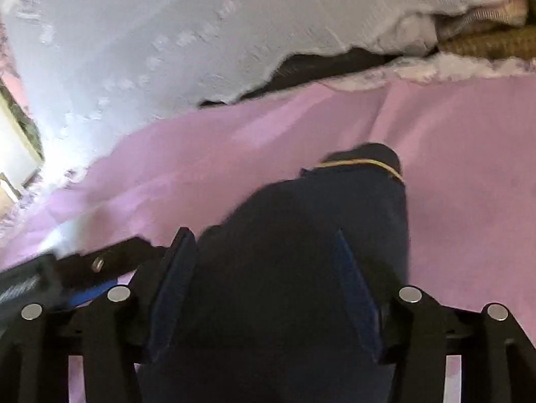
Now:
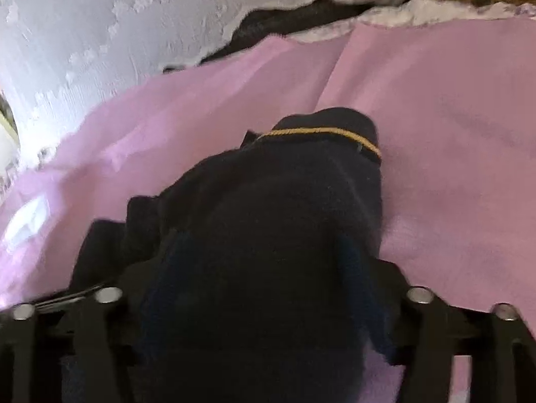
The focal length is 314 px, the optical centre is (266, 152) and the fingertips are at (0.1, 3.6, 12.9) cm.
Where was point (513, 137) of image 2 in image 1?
[518, 177]
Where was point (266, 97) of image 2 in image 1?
[313, 141]
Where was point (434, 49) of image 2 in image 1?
[459, 105]
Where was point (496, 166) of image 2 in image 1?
[502, 201]
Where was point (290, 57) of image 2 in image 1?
[333, 105]
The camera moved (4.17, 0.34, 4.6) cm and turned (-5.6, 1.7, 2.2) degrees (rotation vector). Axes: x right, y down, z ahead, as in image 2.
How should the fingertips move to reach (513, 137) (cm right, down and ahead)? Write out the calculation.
Same point in image 1: (518, 177)
Lens distortion: too large to triangulate
Estimated depth ≈ 13.8 cm
Right of the camera ≈ 14.2 cm
Down from the camera ≈ -0.9 cm
From the fingertips = (right, down, depth) - fingertips = (14.2, -0.9, 13.8) - (0.1, 3.6, 12.9) = (14.1, -4.5, 0.9) cm
Would closing now pinch that exact spot? no
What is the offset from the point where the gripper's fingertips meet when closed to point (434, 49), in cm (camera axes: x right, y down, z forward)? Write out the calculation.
Same point in image 1: (459, 105)
Lens distortion: too large to triangulate
Estimated depth ≈ 21.1 cm
Right of the camera ≈ 13.2 cm
Down from the camera ≈ -8.1 cm
From the fingertips = (right, down, depth) - fingertips = (13.2, -8.1, 21.1) - (0.1, 3.6, 12.9) = (13.1, -11.7, 8.2) cm
Would closing now pinch that exact spot? no
